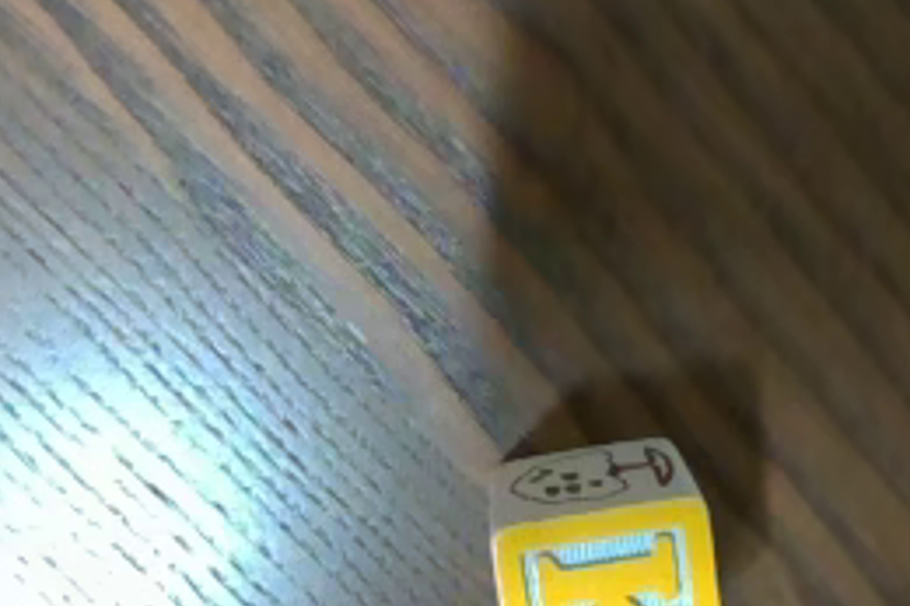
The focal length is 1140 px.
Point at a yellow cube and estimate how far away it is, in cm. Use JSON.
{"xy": [603, 548], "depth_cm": 15.4}
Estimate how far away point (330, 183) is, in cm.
17.1
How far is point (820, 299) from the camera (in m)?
0.18
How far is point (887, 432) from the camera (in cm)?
18.5
